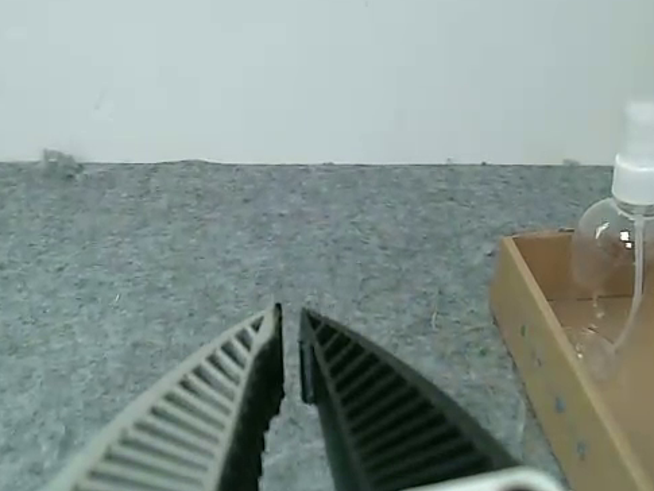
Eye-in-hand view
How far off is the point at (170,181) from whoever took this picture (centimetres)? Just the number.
56.7

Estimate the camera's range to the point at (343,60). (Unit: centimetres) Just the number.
56.4

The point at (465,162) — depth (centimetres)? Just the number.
61.6

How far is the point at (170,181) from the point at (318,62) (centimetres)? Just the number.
17.7

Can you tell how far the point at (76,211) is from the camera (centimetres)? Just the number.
53.6

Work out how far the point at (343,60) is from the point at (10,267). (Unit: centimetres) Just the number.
33.2

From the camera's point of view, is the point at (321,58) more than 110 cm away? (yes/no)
no

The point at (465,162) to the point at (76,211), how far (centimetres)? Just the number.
37.2

